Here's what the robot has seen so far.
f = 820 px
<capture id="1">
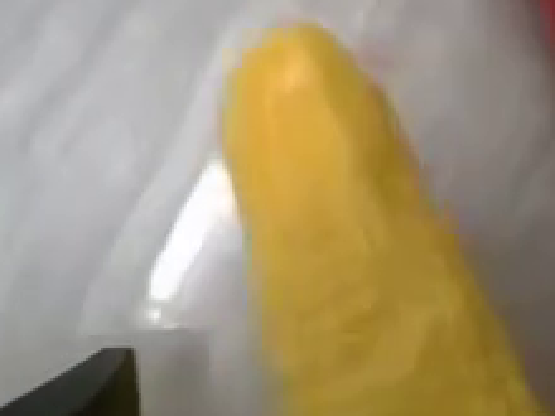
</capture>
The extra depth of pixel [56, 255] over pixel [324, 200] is 25 millimetres.
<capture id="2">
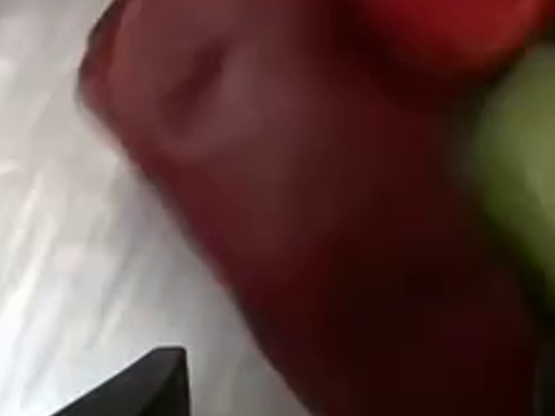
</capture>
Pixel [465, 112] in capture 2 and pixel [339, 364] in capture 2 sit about 45 millimetres from each other.
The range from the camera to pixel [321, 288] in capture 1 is 119 millimetres.
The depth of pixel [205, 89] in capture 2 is 106 millimetres.
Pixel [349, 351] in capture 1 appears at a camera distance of 117 millimetres.
